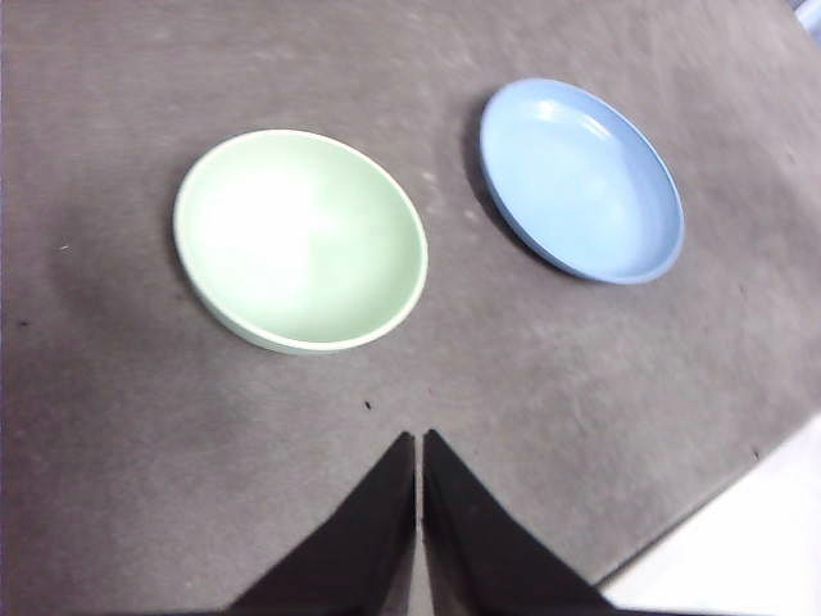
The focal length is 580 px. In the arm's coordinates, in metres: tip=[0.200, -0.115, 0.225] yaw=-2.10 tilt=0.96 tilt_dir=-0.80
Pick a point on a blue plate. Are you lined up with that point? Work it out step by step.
Blue plate: pixel (583, 186)
Where the gripper would land if lowered straight down: (273, 575)
Error right in the picture ≈ 0.227 m
Error up in the picture ≈ 0.318 m
Picture right, in the arm's axes = (cos(yaw), sin(yaw)) = (cos(-2.10), sin(-2.10)) = (-0.505, -0.863)
Picture up, in the arm's axes = (-sin(yaw), cos(yaw)) = (0.863, -0.505)
Move = error right × picture right + error up × picture up = 0.227 × (-0.505, -0.863) + 0.318 × (0.863, -0.505) = (0.160, -0.356) m
New position = tip + move = (0.200, -0.115) + (0.160, -0.356) = (0.360, -0.471) m
Length of the move = √(0.160² + (-0.356)²) = 0.390 m
Lined up (within 0.02 m)? 0.390 ≥ 0.02, so no
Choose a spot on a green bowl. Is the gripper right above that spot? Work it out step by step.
Green bowl: pixel (300, 238)
Where the gripper would land if lowered straight down: (273, 575)
Error right in the picture ≈ -0.010 m, ignoring height (the point only appears right of the landing spot because of the viewpoint)
Error up in the picture ≈ 0.193 m
Picture right, in the arm's axes = (cos(yaw), sin(yaw)) = (cos(-2.10), sin(-2.10)) = (-0.505, -0.863)
Picture up, in the arm's axes = (-sin(yaw), cos(yaw)) = (0.863, -0.505)
Move = error right × picture right + error up × picture up = -0.010 × (-0.505, -0.863) + 0.193 × (0.863, -0.505) = (0.172, -0.089) m
New position = tip + move = (0.200, -0.115) + (0.172, -0.089) = (0.372, -0.204) m
Length of the move = √(0.172² + (-0.089)²) = 0.194 m
Lined up (within 0.02 m)? 0.194 ≥ 0.02, so no
